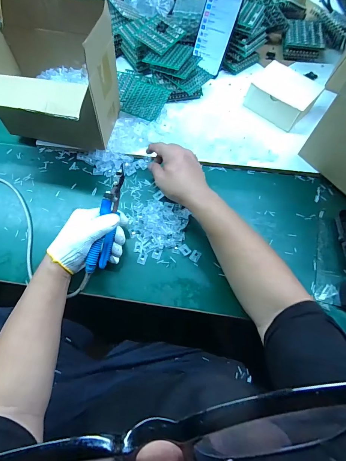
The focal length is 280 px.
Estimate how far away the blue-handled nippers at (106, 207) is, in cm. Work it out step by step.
Opposite edges: (122, 164), (92, 273)
Actual size ≈ 19.3 cm
Size in pixels = √((122 - 92)² + (273 - 164)²) = 113 px
Depth = focal length · actual size / size in pixels = 280 · 19.3 / 113 = 47.8 cm
